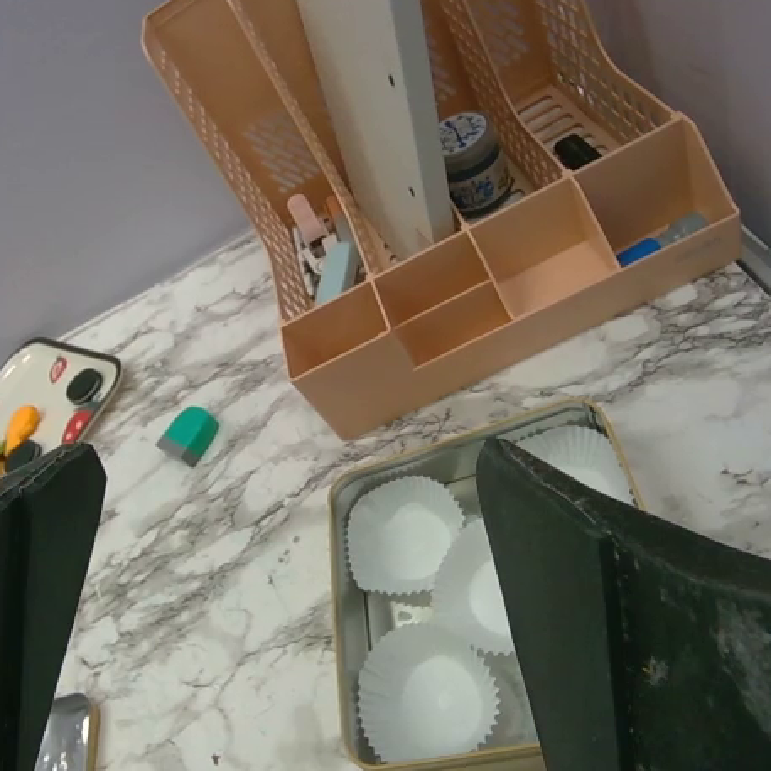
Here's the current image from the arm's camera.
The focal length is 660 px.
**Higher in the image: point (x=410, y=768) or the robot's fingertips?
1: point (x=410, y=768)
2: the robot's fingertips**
2

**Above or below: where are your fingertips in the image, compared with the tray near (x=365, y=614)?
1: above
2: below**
1

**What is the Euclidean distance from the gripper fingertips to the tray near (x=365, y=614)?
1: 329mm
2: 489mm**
1

